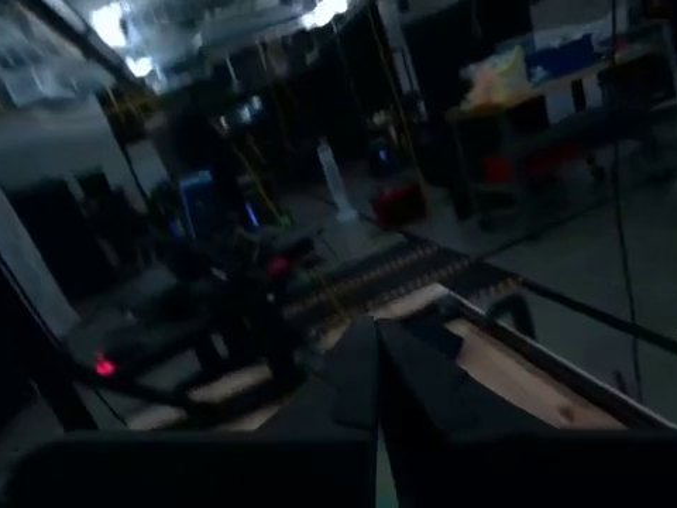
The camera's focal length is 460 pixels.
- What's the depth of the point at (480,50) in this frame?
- Depth: 324 cm.
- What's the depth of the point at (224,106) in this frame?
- Depth: 462 cm.
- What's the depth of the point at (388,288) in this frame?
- Depth: 319 cm.
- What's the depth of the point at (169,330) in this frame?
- Depth: 124 cm.
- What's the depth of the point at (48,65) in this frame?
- Depth: 411 cm.
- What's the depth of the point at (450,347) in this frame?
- Depth: 80 cm.
